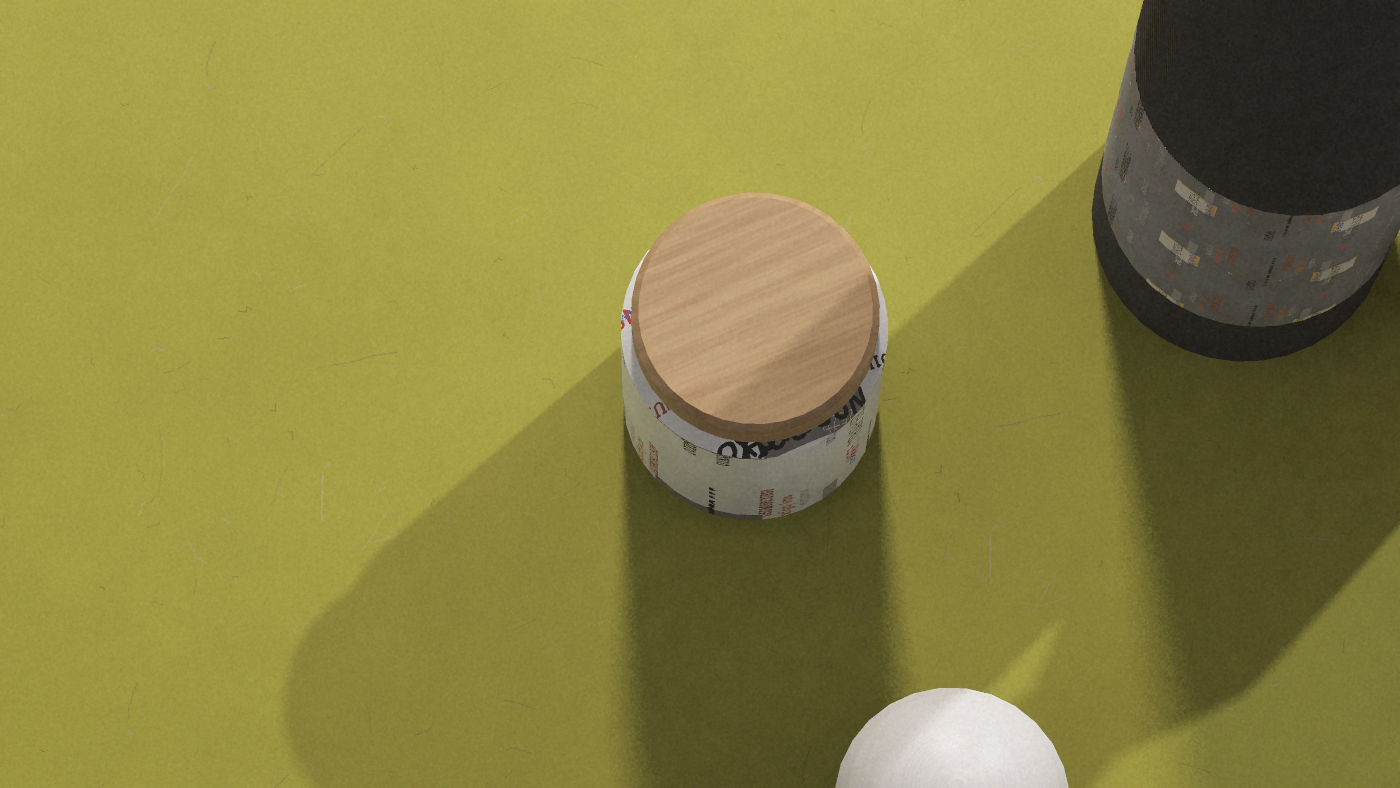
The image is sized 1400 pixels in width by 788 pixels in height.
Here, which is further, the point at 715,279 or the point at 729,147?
the point at 729,147

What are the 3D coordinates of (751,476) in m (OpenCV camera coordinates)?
(0.014, 0.023, 1.579)

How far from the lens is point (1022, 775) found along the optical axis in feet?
5.110

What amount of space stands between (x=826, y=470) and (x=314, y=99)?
19.8cm

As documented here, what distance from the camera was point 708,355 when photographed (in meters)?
1.544

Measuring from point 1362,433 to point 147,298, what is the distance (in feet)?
1.178

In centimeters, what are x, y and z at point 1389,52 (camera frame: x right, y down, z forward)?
(17.3, -8.6, 140.7)

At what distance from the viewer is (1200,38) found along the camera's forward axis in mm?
1424

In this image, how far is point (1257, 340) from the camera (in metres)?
1.627

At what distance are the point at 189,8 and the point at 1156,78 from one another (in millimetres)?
339

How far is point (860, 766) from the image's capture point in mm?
1567

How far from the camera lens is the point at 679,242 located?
5.093 feet

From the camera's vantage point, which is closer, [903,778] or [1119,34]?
[903,778]

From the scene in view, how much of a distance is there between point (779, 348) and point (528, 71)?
168mm

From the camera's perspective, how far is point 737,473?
5.170ft

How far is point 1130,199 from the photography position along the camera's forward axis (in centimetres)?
157.4

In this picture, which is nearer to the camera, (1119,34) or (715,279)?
(715,279)

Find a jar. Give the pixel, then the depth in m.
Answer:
(752, 356), 1.544 m
